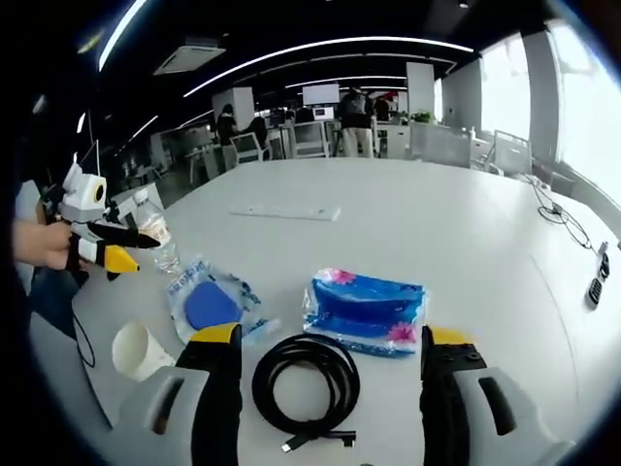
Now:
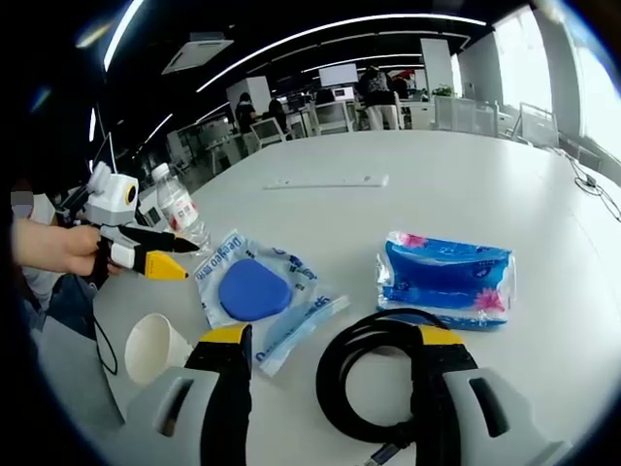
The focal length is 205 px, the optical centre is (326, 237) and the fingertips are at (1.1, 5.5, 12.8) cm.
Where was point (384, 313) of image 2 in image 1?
[307, 335]
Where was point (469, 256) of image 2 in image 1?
[385, 295]
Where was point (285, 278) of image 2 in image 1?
[237, 301]
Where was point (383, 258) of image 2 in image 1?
[310, 292]
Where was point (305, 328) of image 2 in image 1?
[246, 343]
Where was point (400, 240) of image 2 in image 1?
[331, 276]
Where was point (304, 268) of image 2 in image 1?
[251, 293]
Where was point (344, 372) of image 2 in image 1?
[273, 377]
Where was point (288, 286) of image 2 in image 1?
[238, 308]
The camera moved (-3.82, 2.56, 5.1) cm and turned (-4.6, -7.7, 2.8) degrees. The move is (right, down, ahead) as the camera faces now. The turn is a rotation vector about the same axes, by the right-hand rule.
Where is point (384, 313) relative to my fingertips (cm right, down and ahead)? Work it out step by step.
In image 1: (307, 335)
Lens distortion: too large to triangulate
Estimated depth ≈ 16.7 cm
Right of the camera ≈ 5.2 cm
Down from the camera ≈ 6.6 cm
From the fingertips = (right, down, depth) - fingertips = (5.2, 6.6, 16.7) - (1.1, 5.5, 12.8) = (4.1, 1.1, 3.9) cm
Would closing now pinch that exact spot? no
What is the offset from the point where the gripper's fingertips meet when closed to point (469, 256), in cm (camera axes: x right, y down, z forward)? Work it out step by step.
In image 1: (385, 295)
Lens distortion: too large to triangulate
Estimated depth ≈ 15.7 cm
Right of the camera ≈ 13.3 cm
Down from the camera ≈ 1.8 cm
From the fingertips = (right, down, depth) - fingertips = (13.3, 1.8, 15.7) - (1.1, 5.5, 12.8) = (12.2, -3.7, 2.9) cm
Would closing now pinch that exact spot? no
